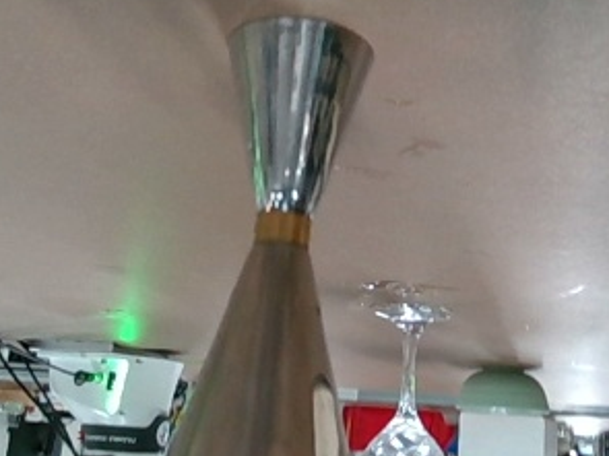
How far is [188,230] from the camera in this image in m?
0.44

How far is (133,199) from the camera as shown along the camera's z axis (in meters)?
0.39

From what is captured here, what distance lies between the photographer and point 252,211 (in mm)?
398

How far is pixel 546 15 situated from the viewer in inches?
7.49

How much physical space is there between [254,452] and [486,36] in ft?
0.39

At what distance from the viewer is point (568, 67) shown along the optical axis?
0.704 ft

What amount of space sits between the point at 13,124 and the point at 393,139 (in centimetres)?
14.0

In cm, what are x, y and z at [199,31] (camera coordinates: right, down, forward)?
(-2.8, -5.3, 21.9)

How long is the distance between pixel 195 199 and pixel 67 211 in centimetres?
8.7

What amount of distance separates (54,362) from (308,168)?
113.4 cm

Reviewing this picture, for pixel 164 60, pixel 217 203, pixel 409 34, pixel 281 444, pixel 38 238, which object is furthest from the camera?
pixel 38 238

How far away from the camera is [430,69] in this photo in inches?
8.87

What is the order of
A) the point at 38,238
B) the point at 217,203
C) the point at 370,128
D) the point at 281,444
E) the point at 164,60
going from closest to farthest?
the point at 281,444, the point at 164,60, the point at 370,128, the point at 217,203, the point at 38,238

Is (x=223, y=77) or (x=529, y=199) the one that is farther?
(x=529, y=199)

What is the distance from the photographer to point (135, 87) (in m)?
0.26

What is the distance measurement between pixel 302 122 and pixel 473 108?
0.07 meters

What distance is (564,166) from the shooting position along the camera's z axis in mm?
292

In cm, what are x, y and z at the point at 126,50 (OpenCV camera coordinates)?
(-5.0, -5.1, 23.4)

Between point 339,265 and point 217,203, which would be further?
point 339,265

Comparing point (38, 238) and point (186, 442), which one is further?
point (38, 238)

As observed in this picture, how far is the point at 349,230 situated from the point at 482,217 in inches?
2.91

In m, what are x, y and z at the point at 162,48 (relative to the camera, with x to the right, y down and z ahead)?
(-0.040, -0.051, 0.231)

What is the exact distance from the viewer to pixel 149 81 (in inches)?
9.98
